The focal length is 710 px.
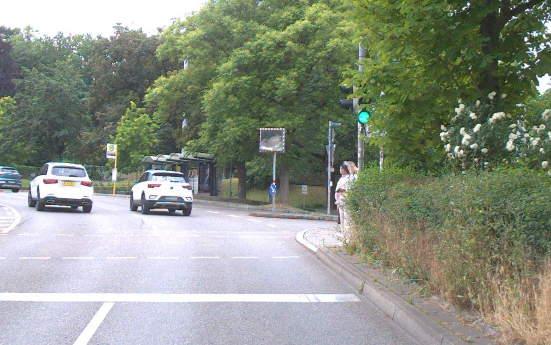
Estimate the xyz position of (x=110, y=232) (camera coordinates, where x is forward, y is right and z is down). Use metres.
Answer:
(16.18, -3.79, 1.32)

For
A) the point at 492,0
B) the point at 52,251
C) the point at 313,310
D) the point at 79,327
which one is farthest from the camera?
the point at 52,251

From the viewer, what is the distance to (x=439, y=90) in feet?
34.8

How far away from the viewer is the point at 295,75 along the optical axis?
32.5m

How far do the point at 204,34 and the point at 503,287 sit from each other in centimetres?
2859

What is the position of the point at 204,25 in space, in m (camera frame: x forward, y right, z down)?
(34.29, -3.45, -6.79)

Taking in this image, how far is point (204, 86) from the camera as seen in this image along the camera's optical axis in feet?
124

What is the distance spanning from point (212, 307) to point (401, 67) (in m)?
5.11

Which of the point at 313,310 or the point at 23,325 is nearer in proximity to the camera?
the point at 23,325

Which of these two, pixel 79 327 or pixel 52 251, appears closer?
pixel 79 327

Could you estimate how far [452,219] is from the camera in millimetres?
7183

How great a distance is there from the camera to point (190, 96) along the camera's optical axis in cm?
3792

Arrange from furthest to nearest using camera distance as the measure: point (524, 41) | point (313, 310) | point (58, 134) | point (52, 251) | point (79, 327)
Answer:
point (58, 134) → point (52, 251) → point (524, 41) → point (313, 310) → point (79, 327)

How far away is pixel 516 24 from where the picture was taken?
986 cm

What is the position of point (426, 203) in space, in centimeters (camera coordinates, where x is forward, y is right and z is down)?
(869, 181, 36)

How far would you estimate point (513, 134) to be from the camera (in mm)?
9949

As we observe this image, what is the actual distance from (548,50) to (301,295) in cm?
466

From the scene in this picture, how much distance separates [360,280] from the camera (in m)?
9.14

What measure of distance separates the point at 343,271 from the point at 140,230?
26.7 feet

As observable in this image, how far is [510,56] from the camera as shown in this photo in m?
10.4

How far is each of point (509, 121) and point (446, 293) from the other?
408 cm

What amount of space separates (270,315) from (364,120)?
6.09 meters

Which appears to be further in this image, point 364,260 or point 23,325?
point 364,260
